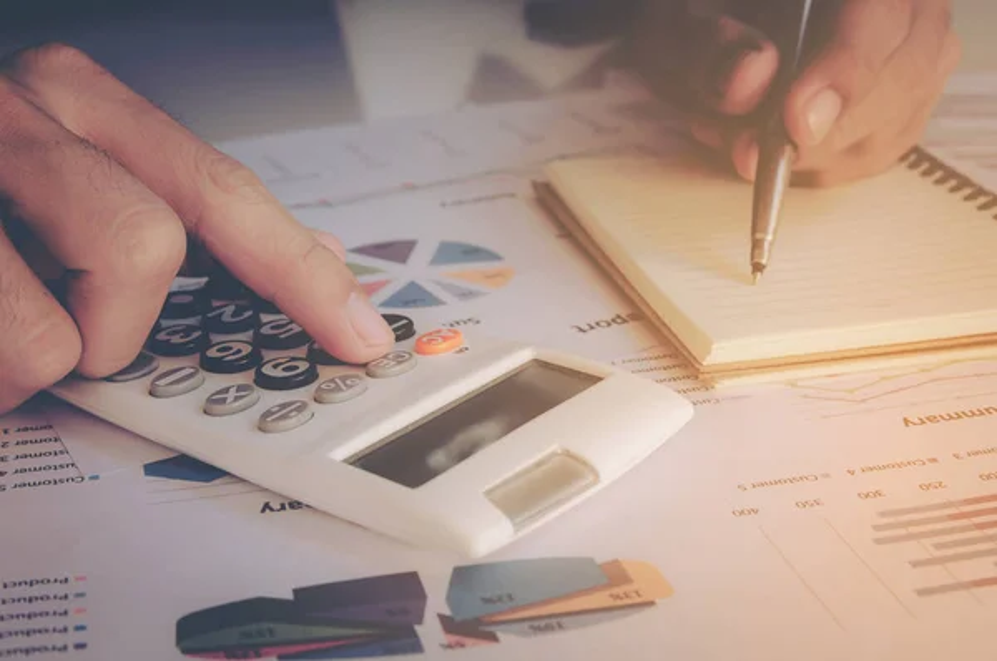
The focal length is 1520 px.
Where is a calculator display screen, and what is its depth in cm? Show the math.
Location: (472, 424)
Edge pixels: (359, 467), (599, 377)
Size in pixels = sqrt((599 - 359)^2 + (467 - 377)^2) = 256 px
Physical size ≈ 5.8 cm
Distance from the camera = focal length * physical size / size in pixels = 1520 * 5.8 / 256 = 34.4 cm
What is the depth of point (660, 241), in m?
0.433
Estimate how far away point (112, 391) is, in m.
0.358
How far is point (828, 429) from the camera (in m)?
0.354
